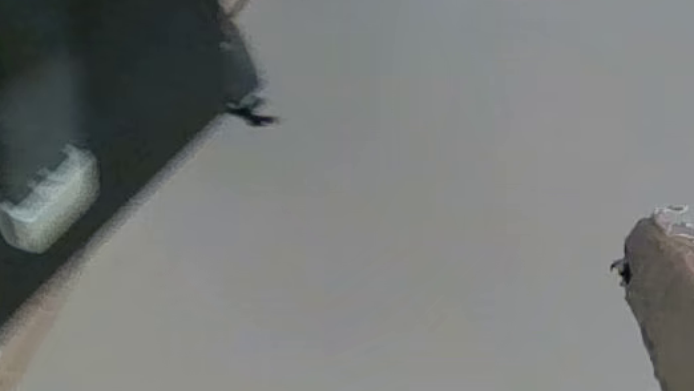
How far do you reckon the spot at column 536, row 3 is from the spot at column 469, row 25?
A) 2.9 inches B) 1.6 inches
B
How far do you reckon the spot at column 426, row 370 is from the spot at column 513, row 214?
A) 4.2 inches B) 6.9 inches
A
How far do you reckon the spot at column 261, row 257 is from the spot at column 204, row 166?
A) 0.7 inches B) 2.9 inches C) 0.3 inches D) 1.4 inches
B
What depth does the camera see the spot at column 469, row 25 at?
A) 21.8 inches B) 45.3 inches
A
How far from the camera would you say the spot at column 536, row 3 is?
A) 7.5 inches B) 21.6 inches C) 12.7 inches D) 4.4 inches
B
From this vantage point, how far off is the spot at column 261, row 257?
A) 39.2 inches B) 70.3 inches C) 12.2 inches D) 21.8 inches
D
